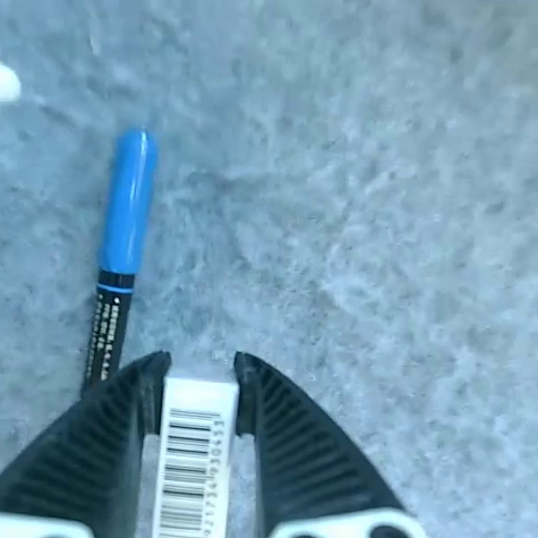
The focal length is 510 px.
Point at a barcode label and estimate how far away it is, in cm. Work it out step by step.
Pixel: (189, 454)
Endpoints: (159, 459), (229, 465)
Size in the image = sqrt((229 - 159)^2 + (465 - 459)^2) = 70 px
Physical size: about 1.6 cm
Depth = focal length * physical size / size in the image = 510 * 1.6 / 70 = 11.7 cm
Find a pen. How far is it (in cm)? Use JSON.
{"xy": [121, 250], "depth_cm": 15.5}
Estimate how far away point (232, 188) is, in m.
0.16
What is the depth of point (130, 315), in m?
0.17
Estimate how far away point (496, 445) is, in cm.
17.6
